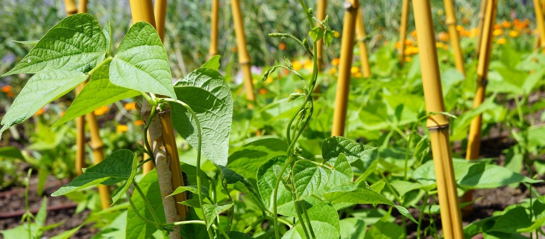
What's the camera depth reading for point <218, 148>?
A: 23.0 inches
B: 38.8 inches
C: 65.4 inches
D: 110.1 inches
Answer: A
Range to the green stem located at <148, 206>?
A: 11.1 inches
B: 5.5 inches
C: 22.6 inches
Answer: C
What's the depth of the green leaf located at <206, 112> in this frame?
A: 39.5 inches
B: 14.2 inches
C: 8.5 inches
D: 23.7 inches
Answer: D
does the camera sit more than 10 inches from point <83, 20>
A: Yes
B: No
Answer: A
how far away is point <68, 28> from the camera in this shot
A: 20.5 inches
B: 7.1 inches
C: 12.1 inches
Answer: A
What is the true 3D distance from the green leaf located at <206, 112> to the green stem located at <148, 206>?
A: 0.4 inches
B: 1.9 inches
C: 0.9 inches
D: 4.0 inches
Answer: D
